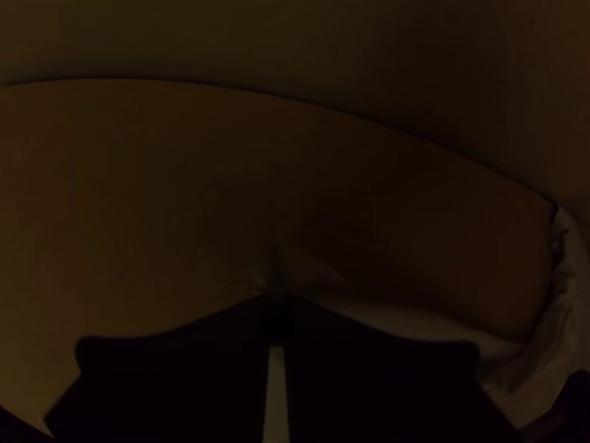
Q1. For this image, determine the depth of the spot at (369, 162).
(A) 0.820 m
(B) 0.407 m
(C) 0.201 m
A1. (C)

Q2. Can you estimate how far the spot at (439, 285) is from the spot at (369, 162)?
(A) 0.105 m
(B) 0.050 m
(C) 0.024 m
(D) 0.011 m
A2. (A)

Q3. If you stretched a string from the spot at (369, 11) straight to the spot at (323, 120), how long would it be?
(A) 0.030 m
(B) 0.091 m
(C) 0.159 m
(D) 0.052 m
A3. (B)

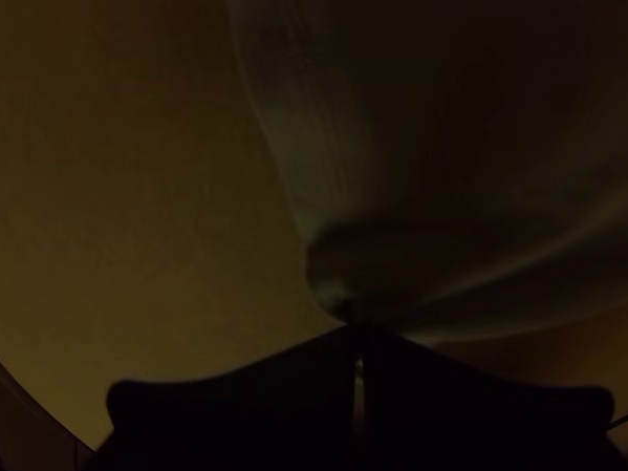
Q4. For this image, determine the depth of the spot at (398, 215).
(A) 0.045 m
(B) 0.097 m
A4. (B)

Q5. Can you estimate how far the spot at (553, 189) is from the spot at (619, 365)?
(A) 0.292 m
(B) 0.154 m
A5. (B)

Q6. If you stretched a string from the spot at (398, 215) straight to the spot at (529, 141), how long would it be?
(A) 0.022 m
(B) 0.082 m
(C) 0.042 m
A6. (C)

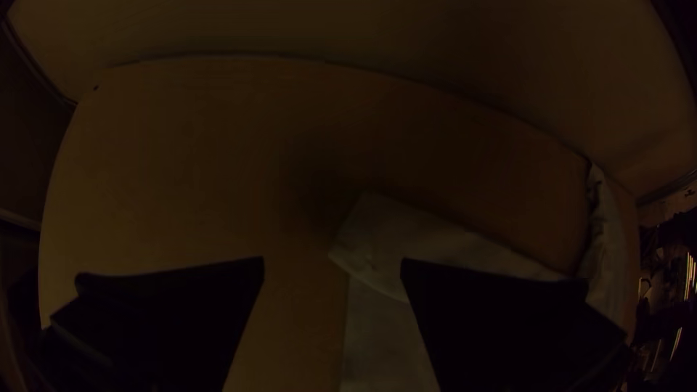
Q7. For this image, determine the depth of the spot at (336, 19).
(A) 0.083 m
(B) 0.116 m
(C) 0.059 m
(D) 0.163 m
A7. (D)

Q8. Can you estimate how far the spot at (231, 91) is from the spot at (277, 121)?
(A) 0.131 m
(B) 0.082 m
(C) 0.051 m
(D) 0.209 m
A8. (C)

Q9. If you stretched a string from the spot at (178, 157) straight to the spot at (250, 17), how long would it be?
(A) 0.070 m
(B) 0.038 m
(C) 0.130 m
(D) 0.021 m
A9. (C)

